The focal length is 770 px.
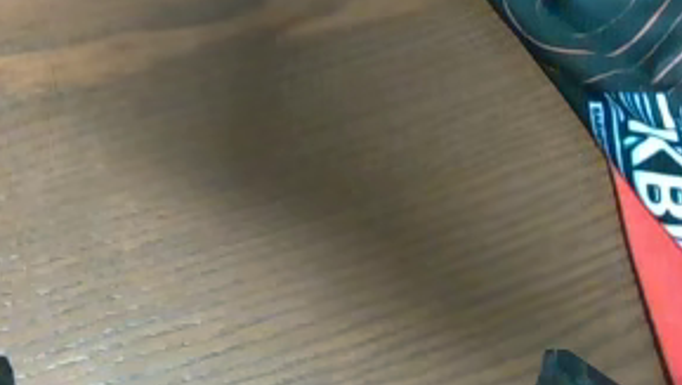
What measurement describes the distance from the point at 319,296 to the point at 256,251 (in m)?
0.027

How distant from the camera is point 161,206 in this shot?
0.267 meters

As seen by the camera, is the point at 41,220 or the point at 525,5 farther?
the point at 525,5

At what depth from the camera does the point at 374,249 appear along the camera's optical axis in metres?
0.277

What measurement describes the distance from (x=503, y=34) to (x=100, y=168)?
16.1cm

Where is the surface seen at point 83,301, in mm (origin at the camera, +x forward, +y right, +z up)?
(257, -88, -37)

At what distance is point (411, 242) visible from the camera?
11.03 inches

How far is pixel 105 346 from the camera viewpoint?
0.256 meters

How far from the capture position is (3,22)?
268 mm

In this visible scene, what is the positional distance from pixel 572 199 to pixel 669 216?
3.3 centimetres

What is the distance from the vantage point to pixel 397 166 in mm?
284

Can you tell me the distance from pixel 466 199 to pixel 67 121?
147mm

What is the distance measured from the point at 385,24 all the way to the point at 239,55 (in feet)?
0.189

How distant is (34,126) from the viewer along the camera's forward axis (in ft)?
0.865

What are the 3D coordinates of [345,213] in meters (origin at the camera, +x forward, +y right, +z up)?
(0.278, 0.001, -0.007)

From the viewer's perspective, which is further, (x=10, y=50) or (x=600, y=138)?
(x=600, y=138)

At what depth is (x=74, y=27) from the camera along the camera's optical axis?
0.892ft

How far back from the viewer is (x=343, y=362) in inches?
10.59

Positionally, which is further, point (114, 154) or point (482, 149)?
point (482, 149)

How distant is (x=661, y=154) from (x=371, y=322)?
116mm

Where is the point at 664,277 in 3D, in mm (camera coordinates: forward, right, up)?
(286, 114, -30)
